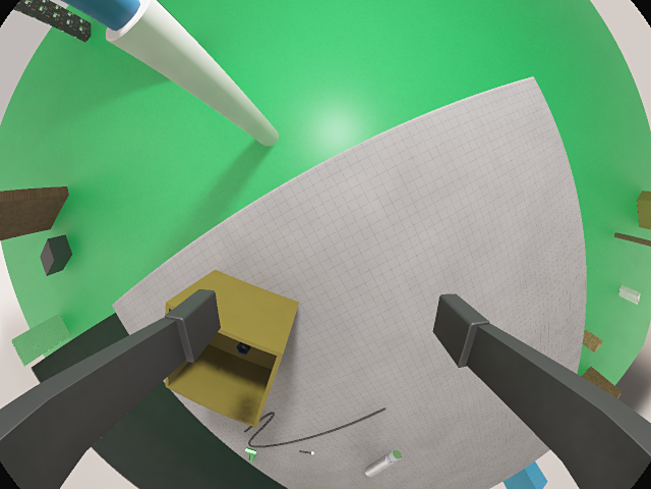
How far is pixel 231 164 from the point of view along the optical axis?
1044 millimetres

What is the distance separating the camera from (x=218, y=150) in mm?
1032

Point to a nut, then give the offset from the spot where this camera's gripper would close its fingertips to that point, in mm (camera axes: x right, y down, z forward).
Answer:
(243, 349), offset (-89, 82, 135)

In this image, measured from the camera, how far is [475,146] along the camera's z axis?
0.638ft

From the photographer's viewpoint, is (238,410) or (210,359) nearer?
(238,410)

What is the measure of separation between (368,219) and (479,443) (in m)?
0.47

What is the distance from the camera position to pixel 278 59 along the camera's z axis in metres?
0.94

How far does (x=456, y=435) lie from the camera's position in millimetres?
270

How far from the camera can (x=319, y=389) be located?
0.25 meters

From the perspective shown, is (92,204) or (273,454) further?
(92,204)

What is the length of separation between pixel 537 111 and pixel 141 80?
70.31 inches

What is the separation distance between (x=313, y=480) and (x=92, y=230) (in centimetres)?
187.4

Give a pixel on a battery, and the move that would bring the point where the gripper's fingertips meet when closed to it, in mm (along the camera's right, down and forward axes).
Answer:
(382,463), offset (88, 307, 162)

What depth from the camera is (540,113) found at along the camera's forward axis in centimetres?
18.0

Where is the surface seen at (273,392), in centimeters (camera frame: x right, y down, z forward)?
(-6.3, 17.9, 25.3)

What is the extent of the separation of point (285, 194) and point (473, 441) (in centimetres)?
50.3

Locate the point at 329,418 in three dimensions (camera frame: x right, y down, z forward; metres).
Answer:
(0.005, 0.224, 0.259)

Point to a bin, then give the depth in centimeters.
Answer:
[222, 362], 22.2 centimeters

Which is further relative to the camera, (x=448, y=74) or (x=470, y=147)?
(x=448, y=74)

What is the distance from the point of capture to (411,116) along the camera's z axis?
0.98 metres

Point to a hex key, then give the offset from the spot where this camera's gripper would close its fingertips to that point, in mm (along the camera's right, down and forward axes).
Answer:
(252, 453), offset (-117, 303, 175)
